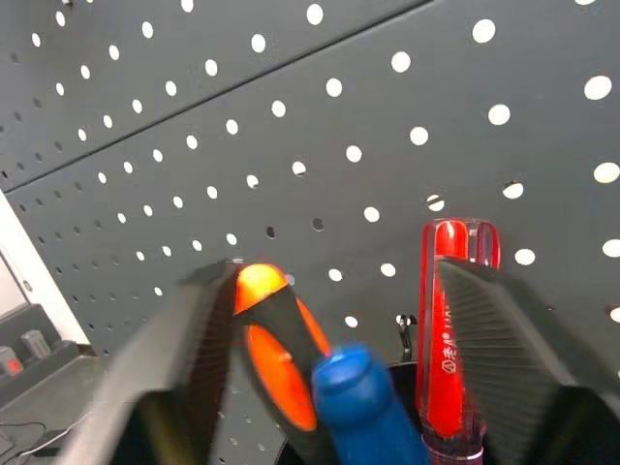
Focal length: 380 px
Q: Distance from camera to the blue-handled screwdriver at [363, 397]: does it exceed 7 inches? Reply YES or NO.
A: NO.
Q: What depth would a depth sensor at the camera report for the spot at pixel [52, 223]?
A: 11.5 inches.
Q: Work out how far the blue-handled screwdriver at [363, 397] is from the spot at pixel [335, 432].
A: 0.5 inches.
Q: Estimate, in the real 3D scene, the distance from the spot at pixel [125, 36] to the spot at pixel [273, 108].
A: 3.7 inches.
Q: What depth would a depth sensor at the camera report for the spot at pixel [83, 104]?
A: 9.1 inches.
